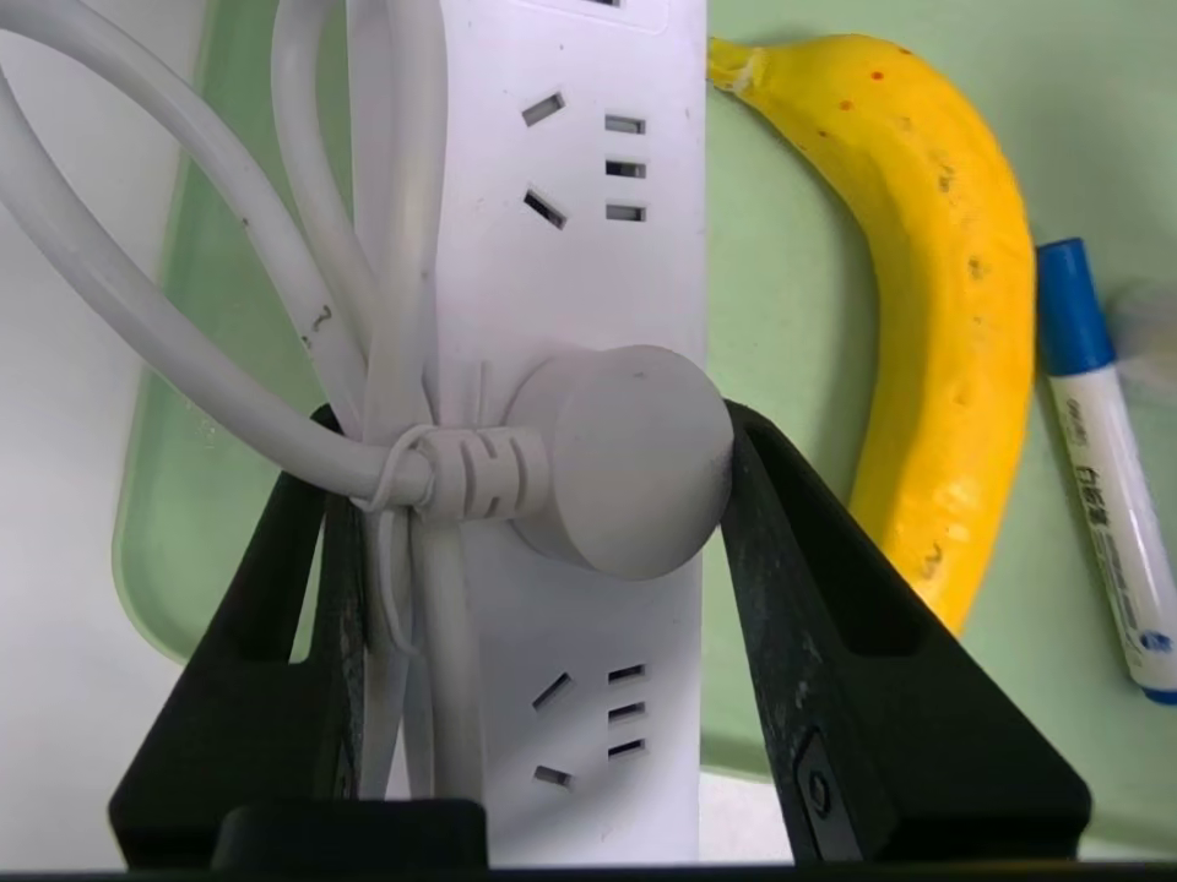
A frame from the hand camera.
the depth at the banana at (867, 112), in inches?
8.0 in
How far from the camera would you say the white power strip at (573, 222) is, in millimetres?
141 mm
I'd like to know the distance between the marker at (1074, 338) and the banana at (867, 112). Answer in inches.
3.6 in
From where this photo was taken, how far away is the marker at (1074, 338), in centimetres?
22.3 cm
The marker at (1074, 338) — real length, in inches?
5.6 in
